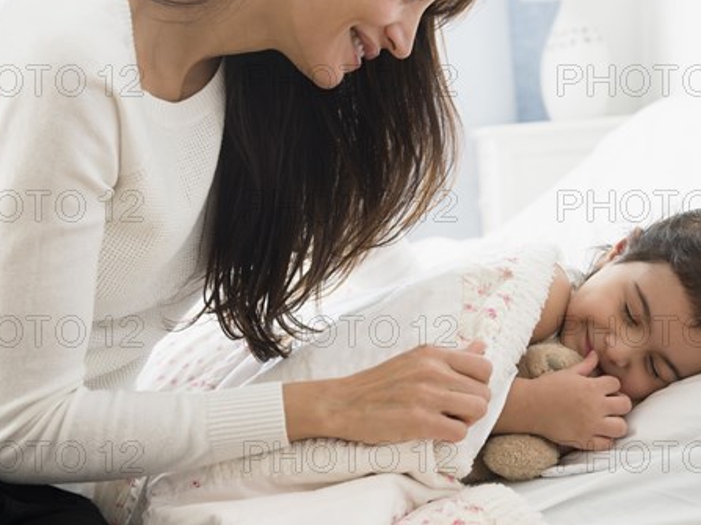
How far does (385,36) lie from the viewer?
1084 millimetres

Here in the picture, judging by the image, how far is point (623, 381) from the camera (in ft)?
3.88

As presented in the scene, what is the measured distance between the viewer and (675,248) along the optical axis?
1.21 meters

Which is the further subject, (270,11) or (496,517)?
(270,11)

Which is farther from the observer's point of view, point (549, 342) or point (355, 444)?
point (549, 342)

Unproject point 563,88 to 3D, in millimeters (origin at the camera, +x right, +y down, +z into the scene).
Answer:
(672, -549, 3056)

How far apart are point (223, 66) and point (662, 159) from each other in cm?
111

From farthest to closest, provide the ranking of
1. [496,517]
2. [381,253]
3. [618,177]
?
[618,177], [381,253], [496,517]

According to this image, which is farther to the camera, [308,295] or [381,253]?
[381,253]

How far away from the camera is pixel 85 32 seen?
0.94m

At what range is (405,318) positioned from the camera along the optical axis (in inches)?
44.4

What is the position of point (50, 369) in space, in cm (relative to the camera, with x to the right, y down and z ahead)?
(-28, 10, 95)

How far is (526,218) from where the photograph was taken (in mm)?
2102

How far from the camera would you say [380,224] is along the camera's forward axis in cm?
129

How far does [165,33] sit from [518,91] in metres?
2.67

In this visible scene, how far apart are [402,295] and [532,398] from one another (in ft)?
0.64

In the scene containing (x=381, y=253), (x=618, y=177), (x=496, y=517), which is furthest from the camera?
(x=618, y=177)

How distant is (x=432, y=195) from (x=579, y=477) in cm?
44

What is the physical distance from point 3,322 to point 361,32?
482 mm

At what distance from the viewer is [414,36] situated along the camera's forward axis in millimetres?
1169

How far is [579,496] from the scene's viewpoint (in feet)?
3.21

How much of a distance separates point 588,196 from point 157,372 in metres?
1.05

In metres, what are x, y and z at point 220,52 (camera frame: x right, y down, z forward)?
(-0.15, -0.24, 1.12)
